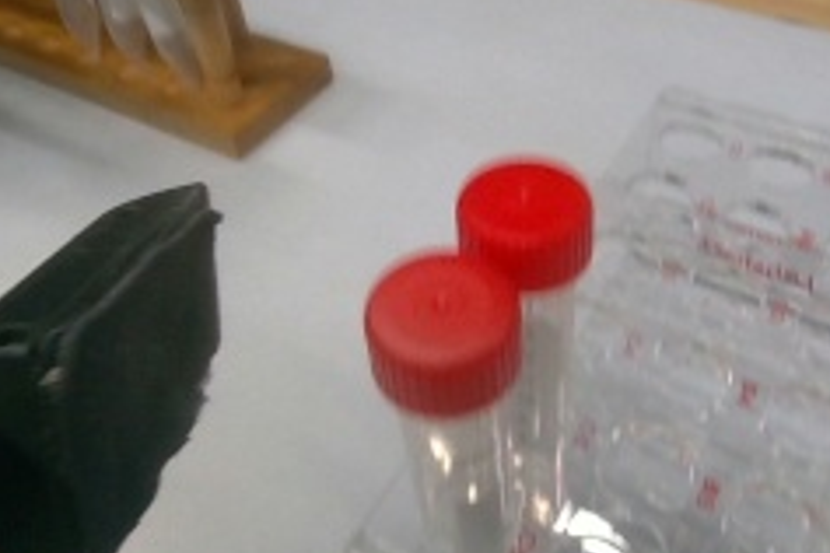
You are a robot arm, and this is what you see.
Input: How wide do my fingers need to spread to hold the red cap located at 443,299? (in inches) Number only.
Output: 0.8
